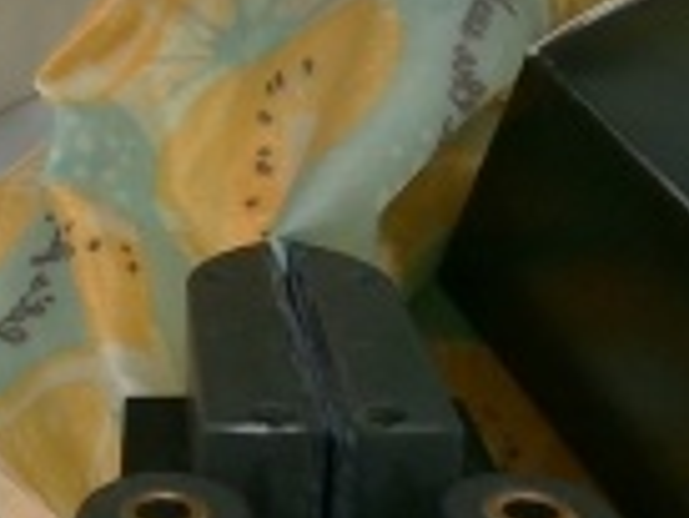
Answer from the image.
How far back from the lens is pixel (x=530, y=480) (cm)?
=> 7.4cm
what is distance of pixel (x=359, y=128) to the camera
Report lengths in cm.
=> 11.3cm
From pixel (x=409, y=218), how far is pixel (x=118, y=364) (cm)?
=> 5.5cm
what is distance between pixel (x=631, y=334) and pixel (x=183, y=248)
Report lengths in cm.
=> 5.6cm
